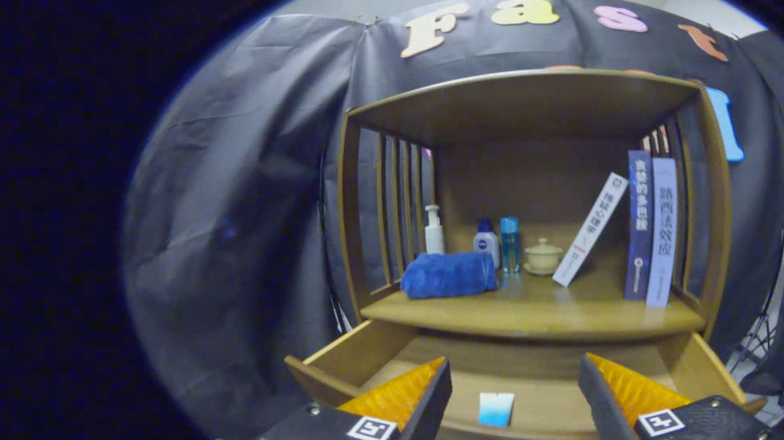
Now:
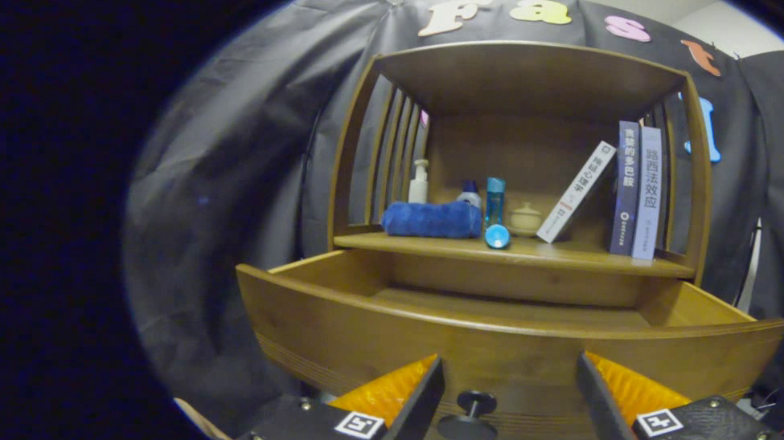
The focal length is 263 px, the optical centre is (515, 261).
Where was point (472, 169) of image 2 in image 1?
[484, 200]
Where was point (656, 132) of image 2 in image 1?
[669, 163]
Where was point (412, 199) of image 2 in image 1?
[429, 247]
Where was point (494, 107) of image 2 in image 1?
[496, 136]
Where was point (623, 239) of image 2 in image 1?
[637, 286]
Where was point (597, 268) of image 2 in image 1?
[605, 333]
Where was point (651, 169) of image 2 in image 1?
[665, 210]
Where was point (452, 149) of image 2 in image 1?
[461, 182]
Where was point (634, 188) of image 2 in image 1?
[648, 232]
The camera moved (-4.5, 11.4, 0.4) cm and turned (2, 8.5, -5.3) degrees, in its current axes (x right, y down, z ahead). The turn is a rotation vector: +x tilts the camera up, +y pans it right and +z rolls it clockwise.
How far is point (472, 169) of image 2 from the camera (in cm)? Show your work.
Same point in image 1: (484, 200)
Lens distortion: too large to triangulate
Depth ~ 62.6 cm
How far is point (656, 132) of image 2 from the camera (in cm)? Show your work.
Same point in image 1: (669, 163)
Lens distortion: too large to triangulate
Depth ~ 33.7 cm
